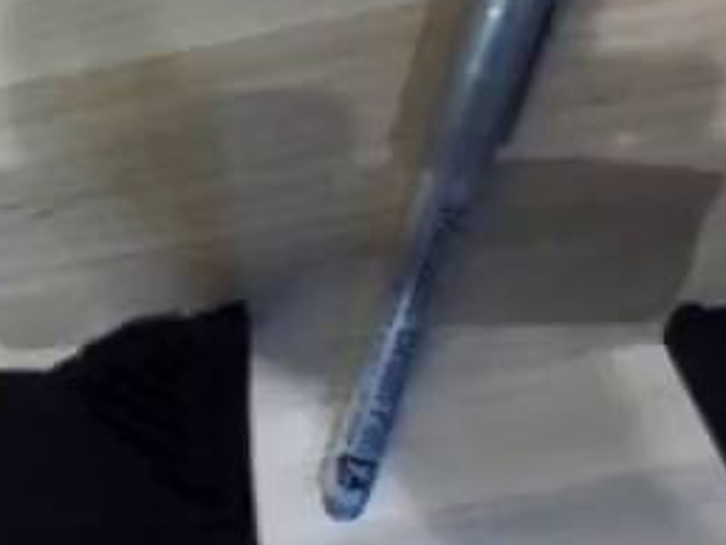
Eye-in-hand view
* **closer to viewer pixel x=425, y=35 vs pixel x=385, y=300:** pixel x=425, y=35
* **distance camera to the pen @ x=450, y=159 (metres):** 0.179
* **closer to viewer pixel x=317, y=289 vs pixel x=501, y=72:** pixel x=501, y=72
